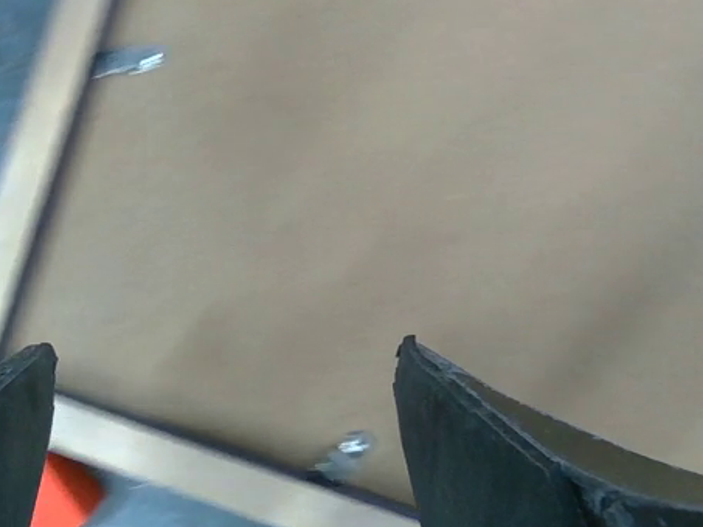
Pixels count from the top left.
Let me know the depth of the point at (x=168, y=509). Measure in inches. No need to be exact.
8 inches or so.
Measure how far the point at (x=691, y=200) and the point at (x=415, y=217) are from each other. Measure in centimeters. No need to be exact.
Roughly 8 centimeters in a straight line.
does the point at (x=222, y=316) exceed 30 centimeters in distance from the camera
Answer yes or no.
No
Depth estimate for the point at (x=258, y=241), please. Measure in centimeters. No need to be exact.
I'd say 22 centimeters.
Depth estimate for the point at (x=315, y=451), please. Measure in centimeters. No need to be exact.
About 21 centimeters from the camera.
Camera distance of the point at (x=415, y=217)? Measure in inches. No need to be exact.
The point at (x=415, y=217) sits about 8 inches away.
